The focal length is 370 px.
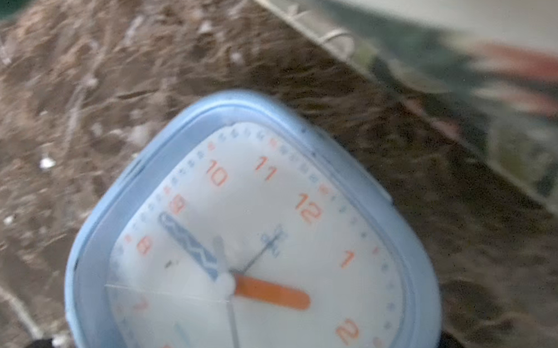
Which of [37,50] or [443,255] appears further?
[37,50]

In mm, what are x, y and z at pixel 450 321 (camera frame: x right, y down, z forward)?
(49, 40, 118)

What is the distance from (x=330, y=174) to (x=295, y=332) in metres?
0.038

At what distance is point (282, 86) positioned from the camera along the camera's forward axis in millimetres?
144

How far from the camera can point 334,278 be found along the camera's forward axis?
98 millimetres

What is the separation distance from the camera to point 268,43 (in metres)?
0.148

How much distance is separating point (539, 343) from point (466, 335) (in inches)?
0.69

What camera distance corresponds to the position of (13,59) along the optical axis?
183 millimetres

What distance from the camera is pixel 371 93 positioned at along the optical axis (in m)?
0.134

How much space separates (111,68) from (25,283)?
0.098m

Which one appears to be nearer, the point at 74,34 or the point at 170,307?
the point at 170,307

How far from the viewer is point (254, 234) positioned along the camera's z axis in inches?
4.15

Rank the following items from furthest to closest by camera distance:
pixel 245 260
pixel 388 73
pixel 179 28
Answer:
1. pixel 179 28
2. pixel 388 73
3. pixel 245 260

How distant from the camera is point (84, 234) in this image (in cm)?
11.2

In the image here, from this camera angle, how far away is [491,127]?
4.81 inches

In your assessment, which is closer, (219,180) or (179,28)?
(219,180)

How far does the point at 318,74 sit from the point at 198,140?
2.12 inches

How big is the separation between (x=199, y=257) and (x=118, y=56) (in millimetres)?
107

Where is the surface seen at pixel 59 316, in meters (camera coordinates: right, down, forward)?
(-0.092, 0.055, 0.152)

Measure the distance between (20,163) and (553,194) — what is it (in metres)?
0.210

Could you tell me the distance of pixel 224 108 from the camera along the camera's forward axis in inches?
4.36

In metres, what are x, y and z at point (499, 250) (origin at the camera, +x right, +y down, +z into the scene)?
(0.063, 0.020, 0.118)

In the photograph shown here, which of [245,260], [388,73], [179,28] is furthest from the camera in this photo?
[179,28]
